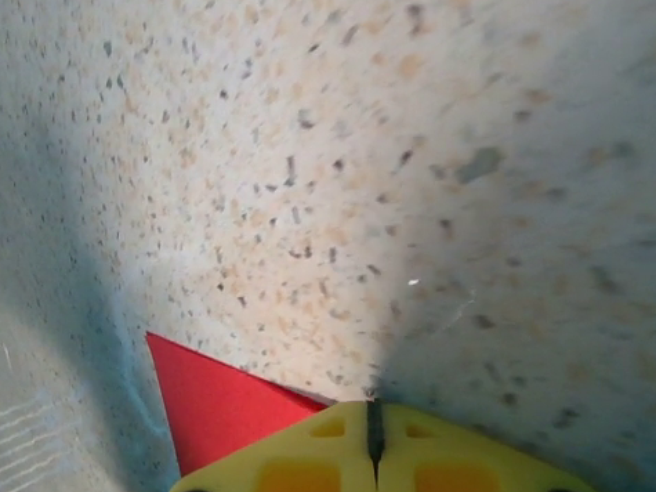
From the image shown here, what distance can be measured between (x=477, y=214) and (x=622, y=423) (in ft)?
0.10

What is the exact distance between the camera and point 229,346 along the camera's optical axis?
13.1 centimetres

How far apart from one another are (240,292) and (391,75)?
64 millimetres

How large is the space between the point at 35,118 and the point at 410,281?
0.553 feet

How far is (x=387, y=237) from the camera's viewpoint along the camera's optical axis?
0.270ft

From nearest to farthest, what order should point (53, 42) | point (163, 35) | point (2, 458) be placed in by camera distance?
point (163, 35) → point (53, 42) → point (2, 458)

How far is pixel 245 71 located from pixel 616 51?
65mm

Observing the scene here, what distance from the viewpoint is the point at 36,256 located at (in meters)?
0.25

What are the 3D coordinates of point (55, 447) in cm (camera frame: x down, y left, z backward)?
(11.8, 15.9, -33.2)

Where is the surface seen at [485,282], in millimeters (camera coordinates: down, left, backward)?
(5, -21, -71)

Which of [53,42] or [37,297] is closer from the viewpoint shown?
[53,42]

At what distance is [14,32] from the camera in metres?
0.19

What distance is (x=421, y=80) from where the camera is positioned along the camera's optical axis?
0.07 m

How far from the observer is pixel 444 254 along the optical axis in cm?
7.5

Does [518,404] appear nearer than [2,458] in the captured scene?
Yes

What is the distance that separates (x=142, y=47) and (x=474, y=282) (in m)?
0.09

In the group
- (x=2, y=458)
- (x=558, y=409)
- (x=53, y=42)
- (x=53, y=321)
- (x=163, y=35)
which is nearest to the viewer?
(x=558, y=409)

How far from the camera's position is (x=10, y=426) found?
0.45 metres

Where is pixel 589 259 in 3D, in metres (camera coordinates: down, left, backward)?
(0.002, -0.030, -0.059)

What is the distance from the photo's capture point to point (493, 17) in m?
0.06

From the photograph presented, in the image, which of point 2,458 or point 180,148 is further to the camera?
point 2,458

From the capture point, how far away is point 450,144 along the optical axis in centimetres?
6.9

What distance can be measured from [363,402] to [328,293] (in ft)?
0.07
